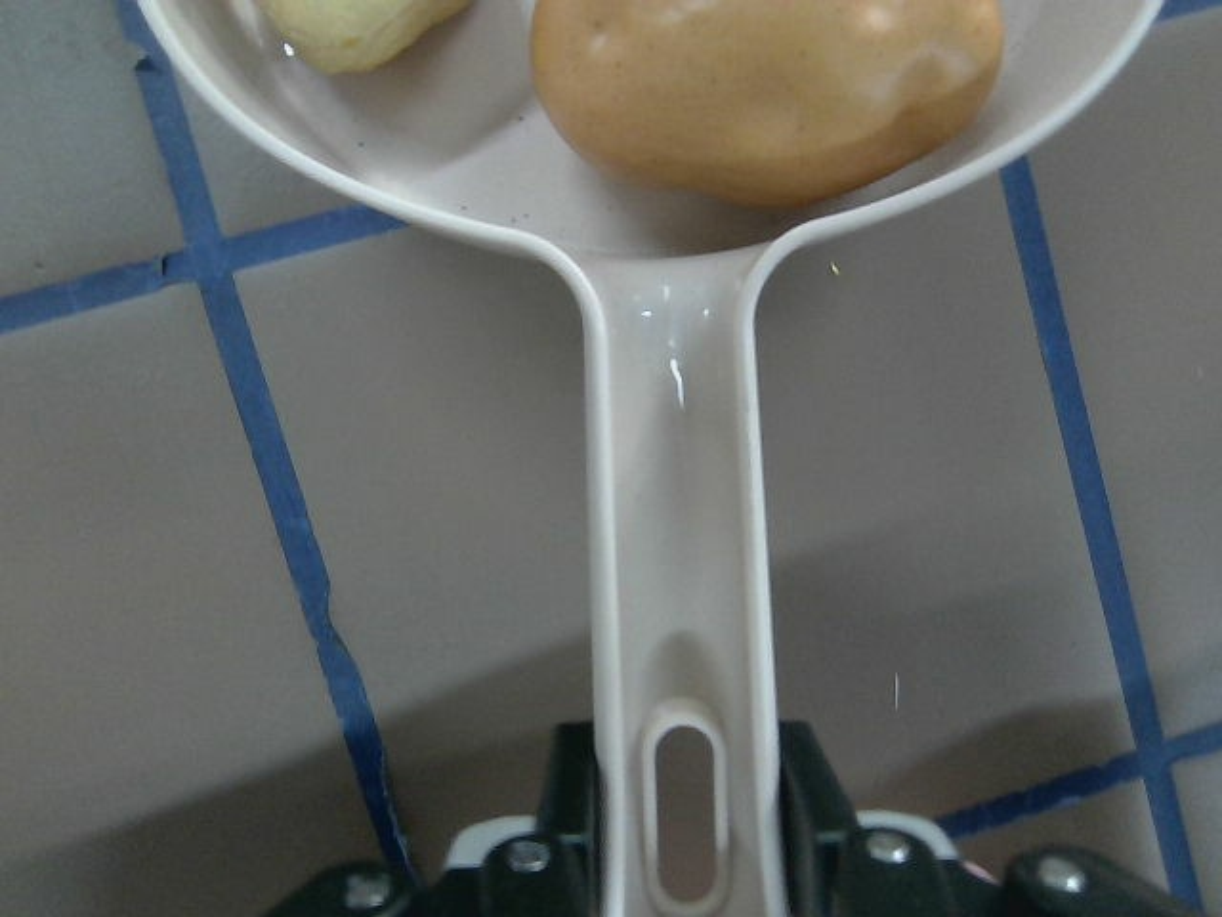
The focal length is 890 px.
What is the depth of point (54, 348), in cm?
26.0
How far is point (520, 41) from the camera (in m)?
0.225
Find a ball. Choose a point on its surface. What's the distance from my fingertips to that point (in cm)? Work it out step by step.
Where the fingertips would meet: pixel (680, 778), depth ≈ 16.0 cm
Ball: pixel (764, 85), depth ≈ 19.2 cm
Ahead = object depth - fingertip depth = 19.2 - 16.0 = 3.2 cm
Right of the fingertips ≈ 2.1 cm
Down from the fingertips ≈ -13.9 cm
Total distance = sqrt(ahead^2 + right^2 + down^2) = sqrt(3.2^2 + 2.1^2 + (-13.9)^2) = 14.4 cm
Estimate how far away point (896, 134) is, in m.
0.192
